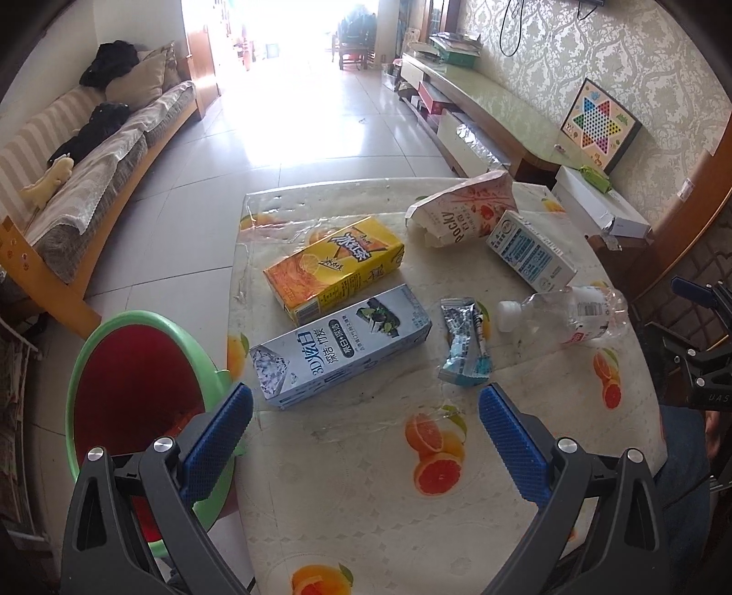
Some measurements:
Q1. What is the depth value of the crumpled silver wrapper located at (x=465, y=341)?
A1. about 239 millimeters

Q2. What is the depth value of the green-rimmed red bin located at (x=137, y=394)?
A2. about 280 millimeters

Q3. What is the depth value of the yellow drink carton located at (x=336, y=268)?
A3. about 259 millimeters

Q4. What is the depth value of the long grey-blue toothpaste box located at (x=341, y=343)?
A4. about 221 millimeters

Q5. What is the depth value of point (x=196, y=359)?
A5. about 206 millimeters

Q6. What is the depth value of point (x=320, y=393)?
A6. about 234 millimeters

